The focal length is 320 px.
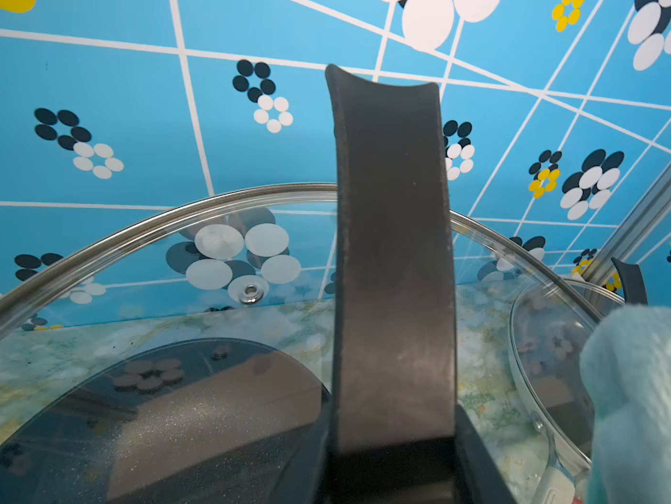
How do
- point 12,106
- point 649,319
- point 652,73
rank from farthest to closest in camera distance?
point 652,73 → point 12,106 → point 649,319

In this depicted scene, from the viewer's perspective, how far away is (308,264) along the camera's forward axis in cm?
50.9

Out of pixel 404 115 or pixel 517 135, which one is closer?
pixel 404 115

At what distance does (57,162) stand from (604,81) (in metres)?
0.63

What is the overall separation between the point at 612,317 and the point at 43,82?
0.42 metres

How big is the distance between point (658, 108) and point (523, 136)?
228 mm

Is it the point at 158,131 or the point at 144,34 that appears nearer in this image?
the point at 144,34

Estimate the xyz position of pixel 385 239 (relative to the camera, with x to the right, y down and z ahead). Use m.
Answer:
(0.014, -0.003, 0.087)

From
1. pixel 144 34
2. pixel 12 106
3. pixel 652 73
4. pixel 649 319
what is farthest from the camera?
pixel 652 73

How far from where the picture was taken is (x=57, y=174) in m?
0.36

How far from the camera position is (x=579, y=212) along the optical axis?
0.54m

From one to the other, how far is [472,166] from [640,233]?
0.44m

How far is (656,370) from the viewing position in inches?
2.92

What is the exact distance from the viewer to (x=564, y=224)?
0.55m

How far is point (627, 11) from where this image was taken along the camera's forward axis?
12.38 inches

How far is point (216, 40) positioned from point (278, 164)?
0.13m

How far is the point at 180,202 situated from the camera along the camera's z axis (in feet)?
1.33

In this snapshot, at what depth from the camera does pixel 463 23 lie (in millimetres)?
309

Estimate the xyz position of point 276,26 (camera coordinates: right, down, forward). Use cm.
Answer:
(-5.2, -19.1, 29.7)

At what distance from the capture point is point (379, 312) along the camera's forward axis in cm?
8.3

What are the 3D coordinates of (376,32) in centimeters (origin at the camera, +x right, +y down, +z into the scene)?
(4.2, -20.3, 30.7)

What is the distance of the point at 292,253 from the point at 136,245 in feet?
1.07

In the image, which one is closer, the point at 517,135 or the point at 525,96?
the point at 525,96
